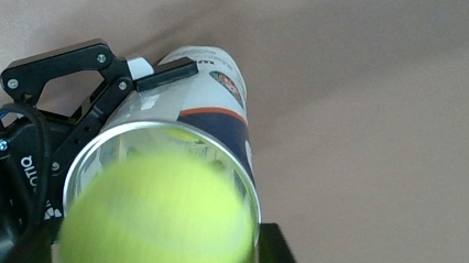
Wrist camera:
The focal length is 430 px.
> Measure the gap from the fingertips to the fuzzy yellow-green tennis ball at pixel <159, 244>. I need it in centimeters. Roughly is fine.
roughly 3 centimeters
